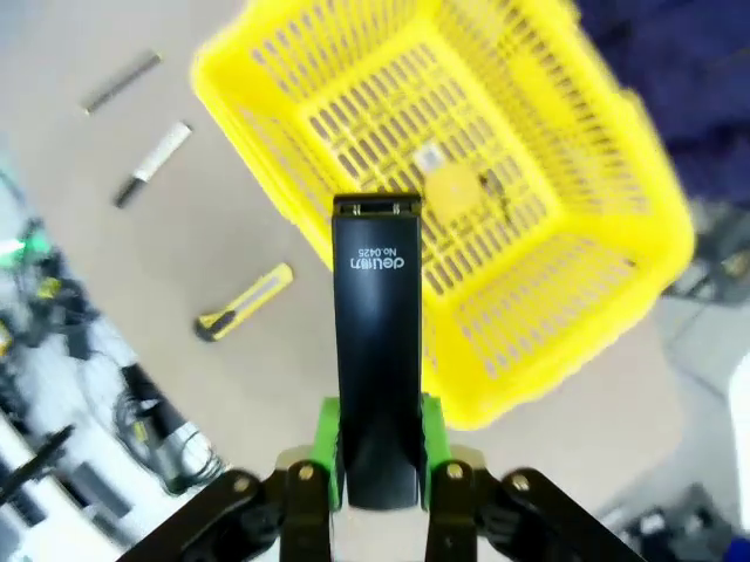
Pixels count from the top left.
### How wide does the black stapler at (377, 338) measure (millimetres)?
24

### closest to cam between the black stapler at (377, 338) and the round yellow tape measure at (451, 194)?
black stapler

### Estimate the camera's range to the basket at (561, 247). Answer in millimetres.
417

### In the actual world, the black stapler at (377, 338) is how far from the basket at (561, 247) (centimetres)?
36.2

